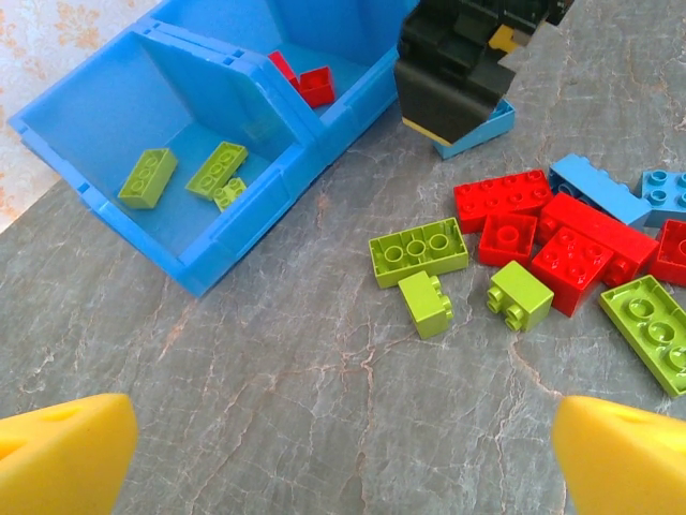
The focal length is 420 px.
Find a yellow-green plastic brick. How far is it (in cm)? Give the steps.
Location: (430, 308)
Edge pixels: (416, 273), (440, 332)
Size in pixels = √((440 − 416)² + (332 − 273)²) = 64 px
Physical size ≈ 4.1 cm
Depth = focal length × physical size / size in pixels = 420 × 4.1 / 64 = 26.9 cm
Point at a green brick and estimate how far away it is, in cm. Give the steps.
Location: (518, 295)
Edge pixels: (494, 275), (541, 320)
Size in pixels = √((541 − 494)² + (320 − 275)²) = 65 px
Physical size ≈ 4.0 cm
Depth = focal length × physical size / size in pixels = 420 × 4.0 / 65 = 25.8 cm
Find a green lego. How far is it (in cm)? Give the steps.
Location: (432, 247)
Edge pixels: (373, 264), (464, 241)
Size in pixels = √((464 − 373)² + (264 − 241)²) = 94 px
Physical size ≈ 6.5 cm
Depth = focal length × physical size / size in pixels = 420 × 6.5 / 94 = 29.0 cm
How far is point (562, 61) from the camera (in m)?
0.378
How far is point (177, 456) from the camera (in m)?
0.287
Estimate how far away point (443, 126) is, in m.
0.248
